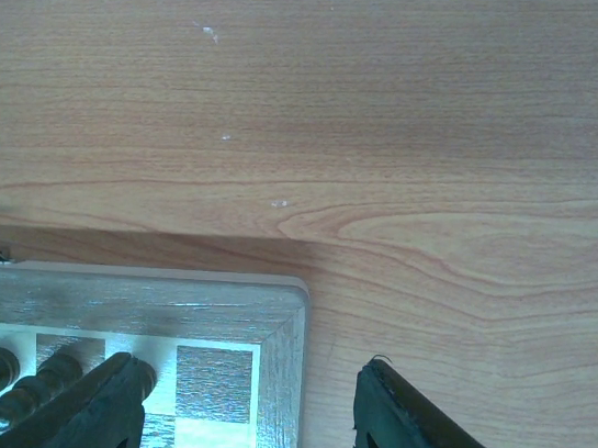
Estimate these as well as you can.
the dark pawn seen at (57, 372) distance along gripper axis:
5.4 centimetres.
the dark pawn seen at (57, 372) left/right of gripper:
Left.
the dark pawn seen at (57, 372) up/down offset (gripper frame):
5.2 centimetres down.
